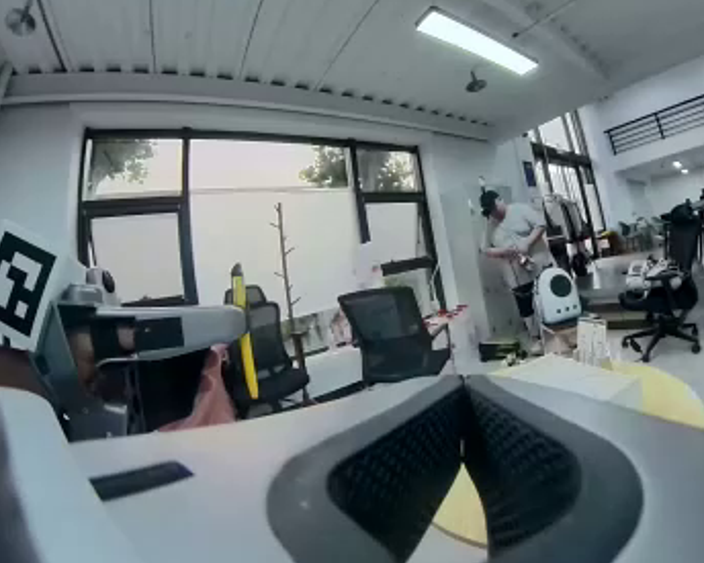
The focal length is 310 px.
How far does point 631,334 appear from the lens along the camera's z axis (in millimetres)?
1880

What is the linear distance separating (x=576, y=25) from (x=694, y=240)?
2148 mm

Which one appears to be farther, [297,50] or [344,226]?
[344,226]

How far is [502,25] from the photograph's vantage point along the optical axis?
70.76 inches

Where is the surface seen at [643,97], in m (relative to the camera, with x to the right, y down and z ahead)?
(4.426, -2.876, 2.843)

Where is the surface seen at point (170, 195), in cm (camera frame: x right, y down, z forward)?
(-166.9, -70.4, 274.5)

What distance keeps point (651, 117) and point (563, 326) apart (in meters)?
4.293

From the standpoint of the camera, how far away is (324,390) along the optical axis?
310.6 centimetres

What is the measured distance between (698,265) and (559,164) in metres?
2.823

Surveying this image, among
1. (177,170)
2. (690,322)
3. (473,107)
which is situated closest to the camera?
(690,322)

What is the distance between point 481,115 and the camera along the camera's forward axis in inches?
139.23

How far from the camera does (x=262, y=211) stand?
10.273ft

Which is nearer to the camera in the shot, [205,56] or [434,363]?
[434,363]

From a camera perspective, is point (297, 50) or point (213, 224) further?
point (213, 224)

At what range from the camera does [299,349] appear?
2.498m

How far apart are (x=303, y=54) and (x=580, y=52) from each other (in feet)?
8.483

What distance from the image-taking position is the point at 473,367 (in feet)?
9.247

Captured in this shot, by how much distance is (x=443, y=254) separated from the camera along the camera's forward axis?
372.9 centimetres

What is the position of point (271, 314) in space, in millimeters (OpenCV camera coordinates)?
(-680, 277, 2737)

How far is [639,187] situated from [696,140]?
1.347m

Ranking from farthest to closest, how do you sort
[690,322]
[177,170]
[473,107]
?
[473,107] > [177,170] > [690,322]

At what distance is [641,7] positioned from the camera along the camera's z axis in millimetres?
1172

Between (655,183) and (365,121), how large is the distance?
4.936 m
